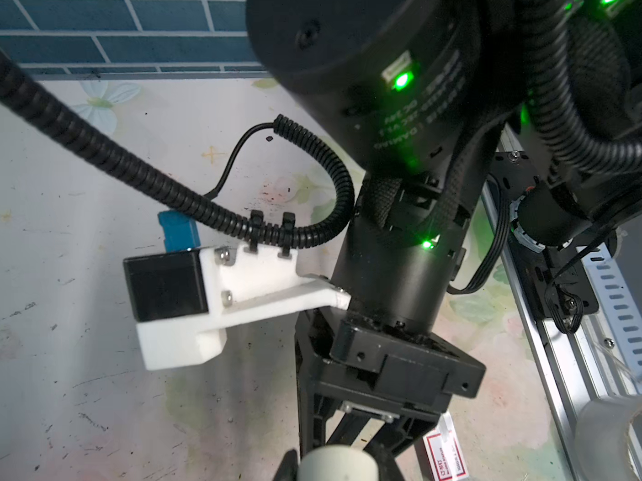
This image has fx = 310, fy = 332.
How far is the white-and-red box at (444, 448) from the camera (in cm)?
26.4
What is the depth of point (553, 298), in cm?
32.0
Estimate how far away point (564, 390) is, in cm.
29.9
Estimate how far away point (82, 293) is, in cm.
29.3
